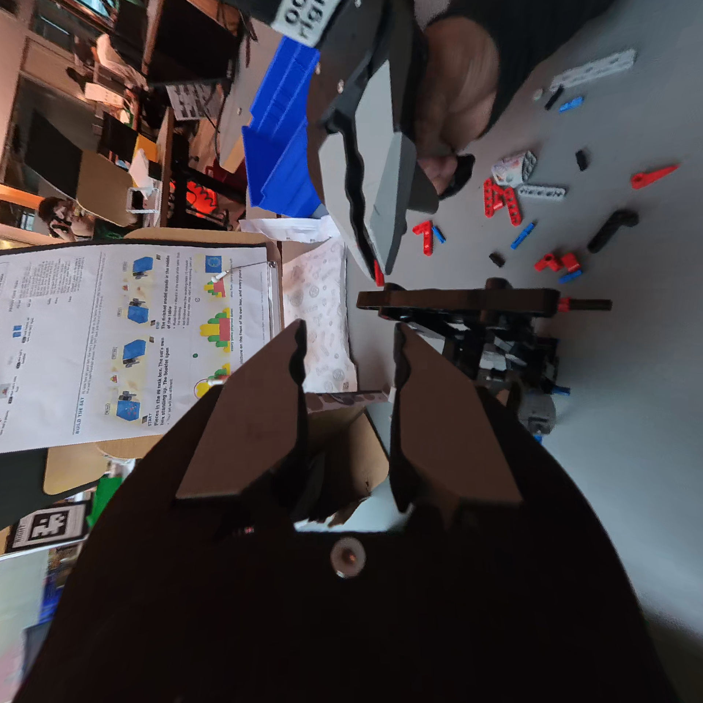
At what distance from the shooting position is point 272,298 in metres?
0.442

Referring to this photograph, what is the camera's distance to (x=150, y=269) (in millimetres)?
434

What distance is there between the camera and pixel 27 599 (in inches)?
164.11

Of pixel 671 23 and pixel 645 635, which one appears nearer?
pixel 645 635

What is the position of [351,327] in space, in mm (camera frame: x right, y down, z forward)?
(0, -35, 426)

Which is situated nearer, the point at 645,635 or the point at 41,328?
the point at 645,635

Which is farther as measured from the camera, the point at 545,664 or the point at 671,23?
the point at 671,23

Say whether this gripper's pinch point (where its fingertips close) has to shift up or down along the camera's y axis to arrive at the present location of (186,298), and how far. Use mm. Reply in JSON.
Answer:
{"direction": "up", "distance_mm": 63}

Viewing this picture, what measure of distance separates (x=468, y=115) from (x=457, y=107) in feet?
0.054

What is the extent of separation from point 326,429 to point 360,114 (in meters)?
0.322

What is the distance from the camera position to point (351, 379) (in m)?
0.405

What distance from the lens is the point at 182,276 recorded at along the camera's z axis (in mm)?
442

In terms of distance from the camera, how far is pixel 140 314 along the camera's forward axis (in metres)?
0.411

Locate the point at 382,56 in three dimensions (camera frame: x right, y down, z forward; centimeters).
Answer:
(1.6, -14.8, 14.8)

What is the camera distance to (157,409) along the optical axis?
0.378 m

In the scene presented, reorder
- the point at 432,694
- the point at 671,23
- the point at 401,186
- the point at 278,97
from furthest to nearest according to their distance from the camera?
the point at 278,97 → the point at 671,23 → the point at 401,186 → the point at 432,694

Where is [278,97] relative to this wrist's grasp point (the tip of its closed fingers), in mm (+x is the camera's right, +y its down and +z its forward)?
(-129, -433, 367)

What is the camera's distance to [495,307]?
104 mm

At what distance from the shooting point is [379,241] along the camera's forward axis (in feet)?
0.482

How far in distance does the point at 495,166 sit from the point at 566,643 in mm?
346

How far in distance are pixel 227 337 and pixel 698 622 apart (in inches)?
19.44

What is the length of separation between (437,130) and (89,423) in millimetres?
467

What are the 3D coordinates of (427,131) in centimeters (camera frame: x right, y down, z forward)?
(4.5, -13.0, 17.5)

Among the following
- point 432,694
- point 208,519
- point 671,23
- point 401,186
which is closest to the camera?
point 432,694

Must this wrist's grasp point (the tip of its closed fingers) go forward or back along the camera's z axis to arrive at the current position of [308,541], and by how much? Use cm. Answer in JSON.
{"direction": "back", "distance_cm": 10.0}

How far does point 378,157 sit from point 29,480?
66.22 inches

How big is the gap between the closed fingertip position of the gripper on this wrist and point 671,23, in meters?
0.318
